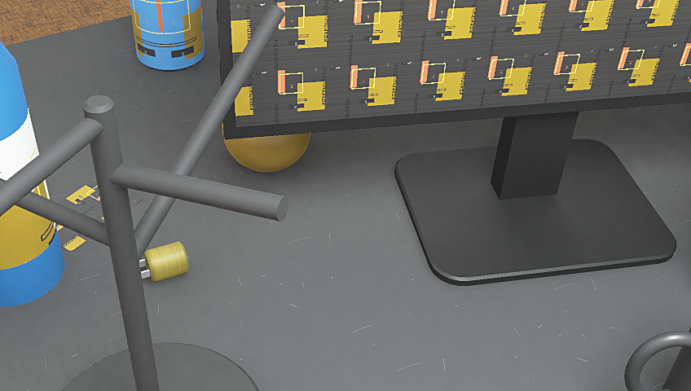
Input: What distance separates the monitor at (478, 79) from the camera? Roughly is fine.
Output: 65 cm.
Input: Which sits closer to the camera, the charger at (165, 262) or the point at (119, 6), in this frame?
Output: The charger at (165, 262).
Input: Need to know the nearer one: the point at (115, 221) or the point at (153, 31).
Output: The point at (115, 221).
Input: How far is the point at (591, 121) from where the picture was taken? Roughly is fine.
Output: 87 cm.
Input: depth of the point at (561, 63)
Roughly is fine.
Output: 66 cm.
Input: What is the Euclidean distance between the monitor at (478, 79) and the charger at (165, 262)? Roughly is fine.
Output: 28 cm.
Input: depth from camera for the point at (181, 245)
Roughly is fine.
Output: 67 cm.
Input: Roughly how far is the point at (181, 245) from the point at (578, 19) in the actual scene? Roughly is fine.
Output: 35 cm.
